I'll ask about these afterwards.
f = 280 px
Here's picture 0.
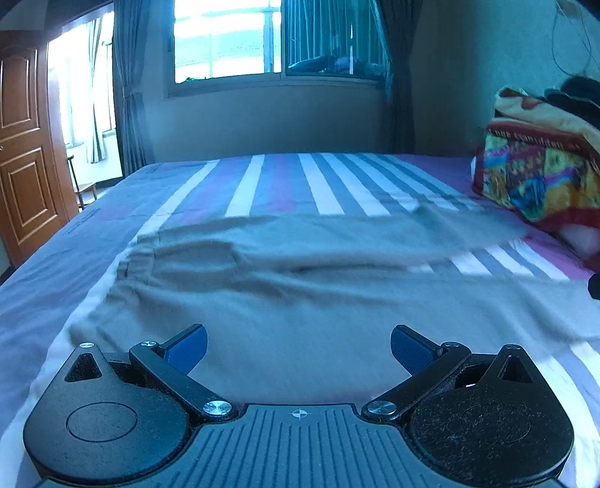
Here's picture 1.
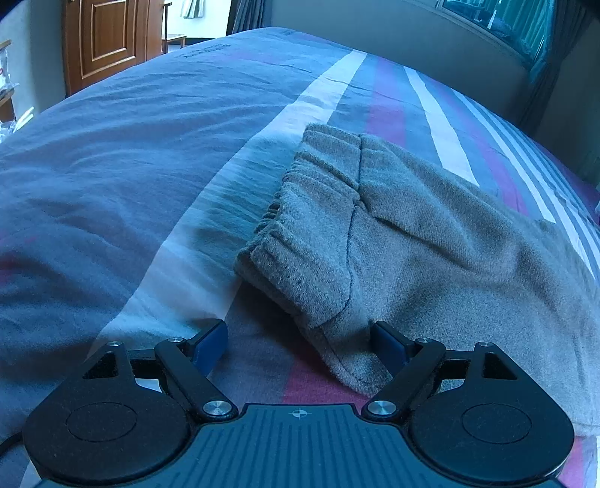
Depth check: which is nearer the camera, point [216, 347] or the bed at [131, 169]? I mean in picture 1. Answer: Point [216, 347]
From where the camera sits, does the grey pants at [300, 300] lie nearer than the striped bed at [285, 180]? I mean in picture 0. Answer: Yes
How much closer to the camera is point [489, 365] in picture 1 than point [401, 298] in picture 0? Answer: 0.294 meters
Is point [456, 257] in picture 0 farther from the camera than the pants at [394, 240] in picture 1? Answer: Yes
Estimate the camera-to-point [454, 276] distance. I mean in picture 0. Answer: 0.412 meters
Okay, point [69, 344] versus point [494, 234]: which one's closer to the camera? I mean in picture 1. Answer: Point [69, 344]
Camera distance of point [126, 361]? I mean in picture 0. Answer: 0.079 meters
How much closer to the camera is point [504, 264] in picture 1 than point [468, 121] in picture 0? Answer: 1.329 meters
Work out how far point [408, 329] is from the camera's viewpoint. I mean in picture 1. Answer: 0.138 meters
